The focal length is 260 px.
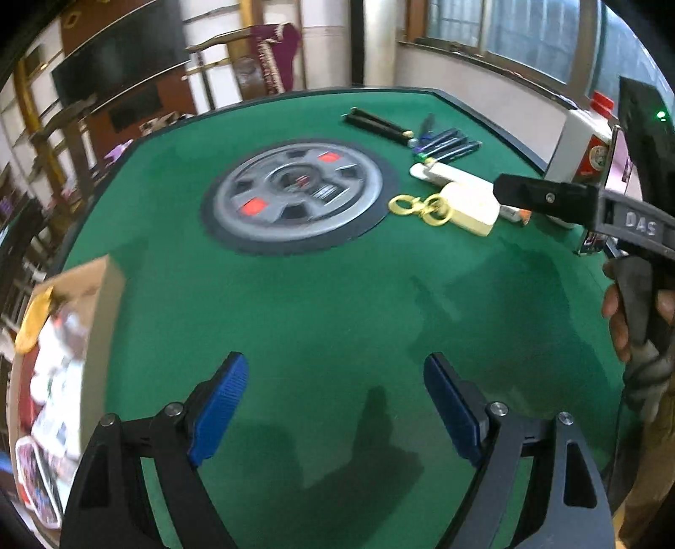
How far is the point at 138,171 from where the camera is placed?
356 mm

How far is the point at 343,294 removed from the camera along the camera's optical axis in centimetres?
19.1

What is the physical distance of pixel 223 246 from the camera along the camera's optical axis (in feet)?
0.732

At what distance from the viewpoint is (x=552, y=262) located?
7.95 inches

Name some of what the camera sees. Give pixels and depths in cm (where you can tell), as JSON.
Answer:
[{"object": "cardboard box", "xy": [63, 338]}, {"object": "table", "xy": [321, 304], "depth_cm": 18.7}]

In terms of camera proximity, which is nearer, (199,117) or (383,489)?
(383,489)

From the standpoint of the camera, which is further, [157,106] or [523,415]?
[157,106]

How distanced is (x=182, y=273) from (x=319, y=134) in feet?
0.944

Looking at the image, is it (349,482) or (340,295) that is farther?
(340,295)

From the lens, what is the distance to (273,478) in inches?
4.72

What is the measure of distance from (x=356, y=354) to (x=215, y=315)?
0.110m

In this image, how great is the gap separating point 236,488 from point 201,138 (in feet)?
1.739

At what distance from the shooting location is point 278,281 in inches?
7.84

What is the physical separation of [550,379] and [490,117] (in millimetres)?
1452

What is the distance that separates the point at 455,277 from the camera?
0.197m

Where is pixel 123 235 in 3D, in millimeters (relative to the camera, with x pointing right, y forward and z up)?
(-278, 249, 64)

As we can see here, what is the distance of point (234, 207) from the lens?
0.252 metres

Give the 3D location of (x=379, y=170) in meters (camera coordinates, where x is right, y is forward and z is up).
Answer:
(0.050, 0.283, 0.135)
